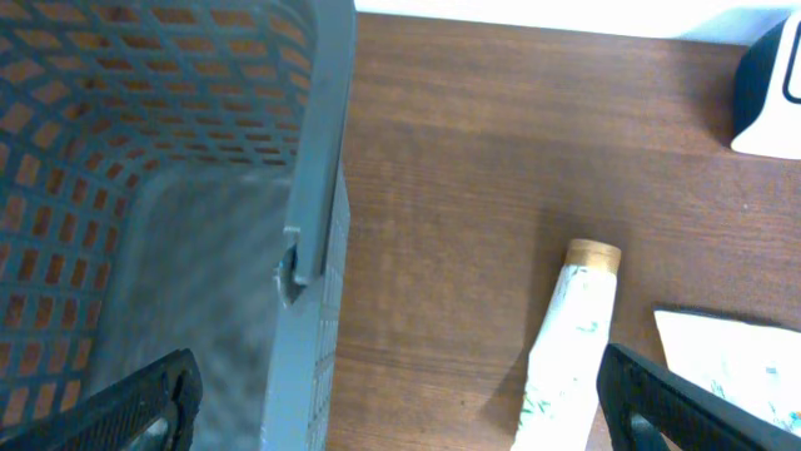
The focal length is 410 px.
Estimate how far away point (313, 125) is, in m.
0.16
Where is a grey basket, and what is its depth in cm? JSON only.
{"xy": [177, 218], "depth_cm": 41.6}
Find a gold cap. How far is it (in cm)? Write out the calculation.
Position in the image: (593, 254)
Edge pixels: (568, 250), (619, 260)
Size in pixels = √((619 - 568)² + (260 - 250)²) = 52 px
Real size ≈ 4.8 cm
Distance = focal length · real size / size in pixels = 410 · 4.8 / 52 = 37.8 cm
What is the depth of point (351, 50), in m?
0.17
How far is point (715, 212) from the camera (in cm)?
43.3
